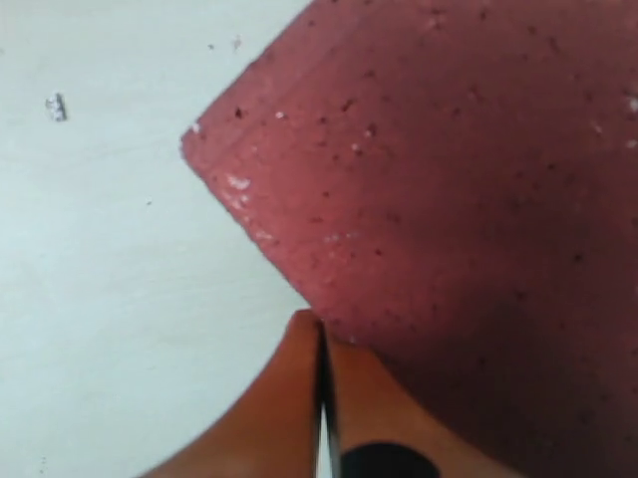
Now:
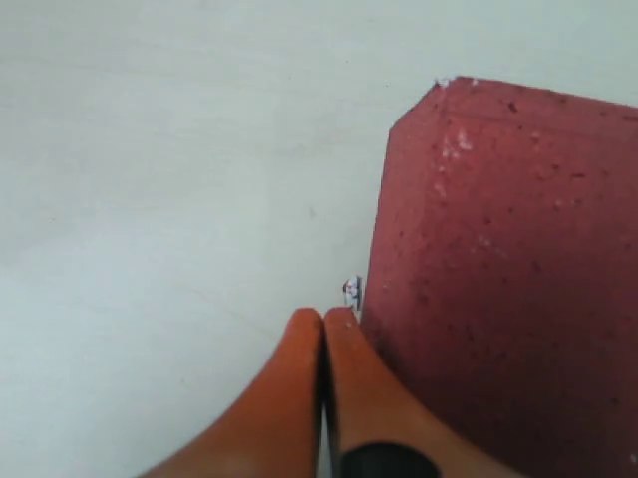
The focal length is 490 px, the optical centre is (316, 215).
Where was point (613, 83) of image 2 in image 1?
out of view
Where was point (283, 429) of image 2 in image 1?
on the gripper
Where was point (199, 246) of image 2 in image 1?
out of view
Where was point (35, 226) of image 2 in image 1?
out of view
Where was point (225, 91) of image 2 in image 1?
out of view
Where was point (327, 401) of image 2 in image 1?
on the gripper
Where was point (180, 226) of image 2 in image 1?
out of view
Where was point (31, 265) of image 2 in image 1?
out of view
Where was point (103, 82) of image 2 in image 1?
out of view
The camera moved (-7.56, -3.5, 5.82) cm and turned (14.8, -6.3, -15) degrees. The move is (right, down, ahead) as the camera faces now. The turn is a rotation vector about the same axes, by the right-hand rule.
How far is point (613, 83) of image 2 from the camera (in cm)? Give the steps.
In image 1: out of view, so can't triangulate
Depth by eye ≈ 19.4 cm
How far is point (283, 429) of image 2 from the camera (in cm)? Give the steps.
In image 1: it moves with the camera, so can't triangulate
Depth by eye ≈ 6.9 cm
